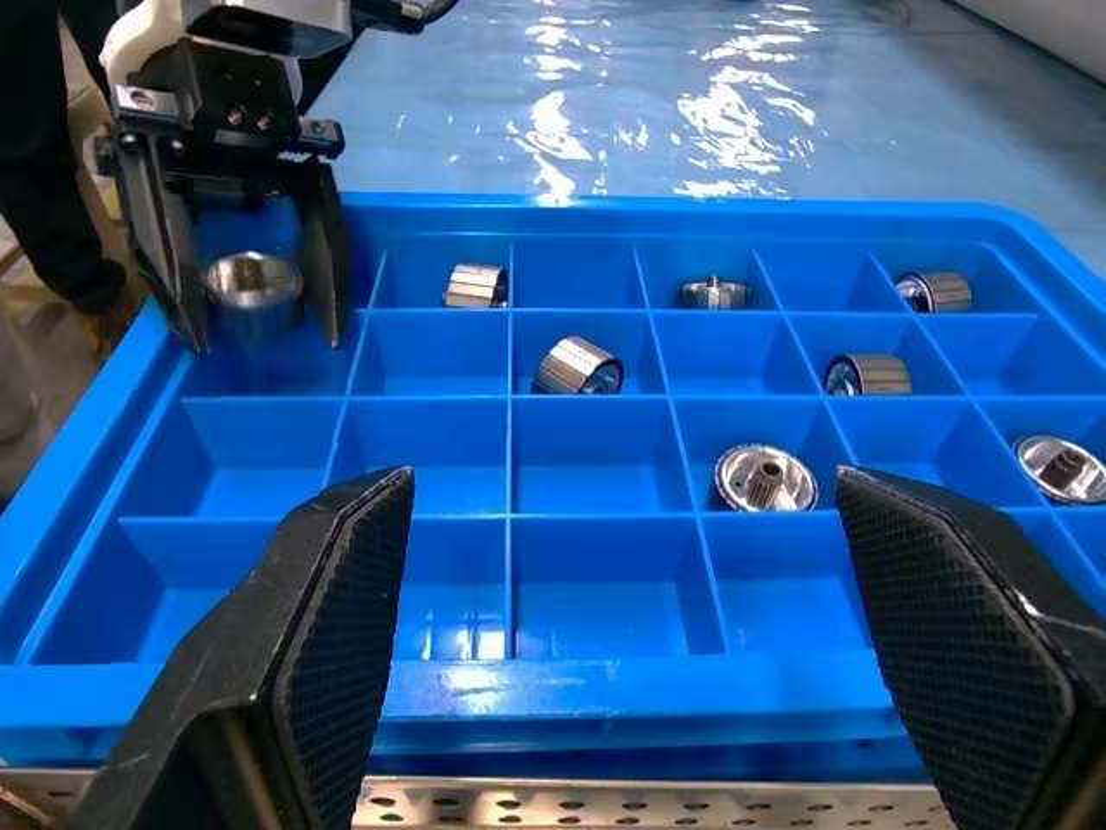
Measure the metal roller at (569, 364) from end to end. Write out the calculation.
Actual size ≈ 2.9 cm
Edge pixels: (541, 364), (621, 364)
Apparent size = 621 − 541 = 80 px
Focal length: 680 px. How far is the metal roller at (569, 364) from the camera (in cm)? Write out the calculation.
Depth = focal length × actual size ÷ apparent size = 680 × 2.9 ÷ 80 = 24.6 cm
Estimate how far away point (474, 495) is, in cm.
23.6
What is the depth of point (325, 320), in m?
0.249
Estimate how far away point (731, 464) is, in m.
0.227
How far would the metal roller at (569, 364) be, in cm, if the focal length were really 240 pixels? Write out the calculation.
Depth = focal length × actual size ÷ apparent size = 240 × 2.9 ÷ 80 = 8.7 cm
